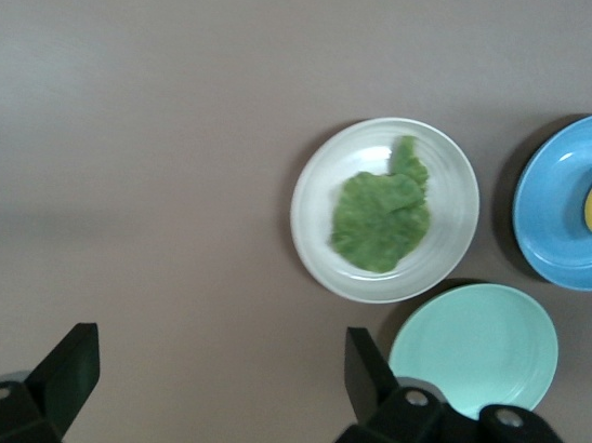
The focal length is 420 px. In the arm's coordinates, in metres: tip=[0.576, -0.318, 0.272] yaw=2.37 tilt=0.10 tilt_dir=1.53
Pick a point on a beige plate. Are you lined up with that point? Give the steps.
Beige plate: pixel (316, 217)
Where the gripper would land: (221, 204)
Error right in the picture ~ 0.097 m
Error up in the picture ~ -0.013 m
Picture right, in the arm's axes = (cos(yaw), sin(yaw)) = (cos(2.37), sin(2.37)) = (-0.717, 0.697)
Picture up, in the arm's axes = (-sin(yaw), cos(yaw)) = (-0.697, -0.717)
Move = error right * picture right + error up * picture up = 0.097 * (-0.717, 0.697) + (-0.013) * (-0.697, -0.717) = (-0.060, 0.077) m
Target = tip + move = (0.576, -0.318) + (-0.060, 0.077) = (0.516, -0.241) m
Length of the move = sqrt((-0.060)**2 + 0.077**2) = 0.098 m
Lined up (within 0.02 m)? 0.098 >= 0.02, so no
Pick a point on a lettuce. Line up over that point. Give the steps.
Lettuce: pixel (381, 214)
Where the gripper would land: (221, 204)
Error right in the picture ~ 0.165 m
Error up in the picture ~ -0.011 m
Picture right, in the arm's axes = (cos(yaw), sin(yaw)) = (cos(2.37), sin(2.37)) = (-0.717, 0.697)
Picture up, in the arm's axes = (-sin(yaw), cos(yaw)) = (-0.697, -0.717)
Move = error right * picture right + error up * picture up = 0.165 * (-0.717, 0.697) + (-0.011) * (-0.697, -0.717) = (-0.111, 0.123) m
Target = tip + move = (0.576, -0.318) + (-0.111, 0.123) = (0.465, -0.195) m
Length of the move = sqrt((-0.111)**2 + 0.123**2) = 0.166 m
Lined up before moving (within 0.02 m)? 0.166 >= 0.02, so no
